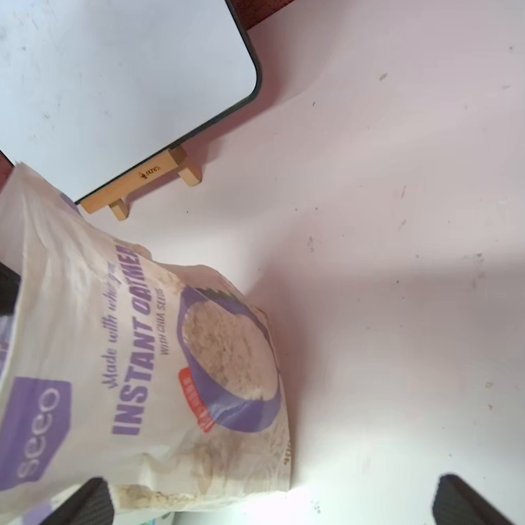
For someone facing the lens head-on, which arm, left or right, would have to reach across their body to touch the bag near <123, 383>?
left
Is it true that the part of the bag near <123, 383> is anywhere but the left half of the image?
no
